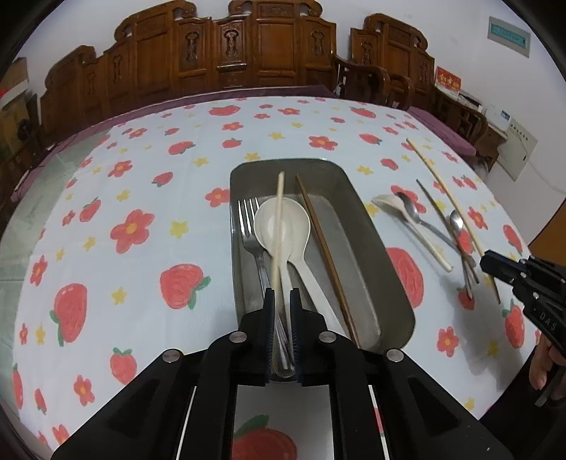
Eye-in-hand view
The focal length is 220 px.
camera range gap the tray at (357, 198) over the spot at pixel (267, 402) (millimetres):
65
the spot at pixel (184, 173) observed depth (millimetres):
300
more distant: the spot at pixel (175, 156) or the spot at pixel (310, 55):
spot at pixel (310, 55)
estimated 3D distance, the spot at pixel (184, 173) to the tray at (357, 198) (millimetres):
252
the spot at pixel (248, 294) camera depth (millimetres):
191
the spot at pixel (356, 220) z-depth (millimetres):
211
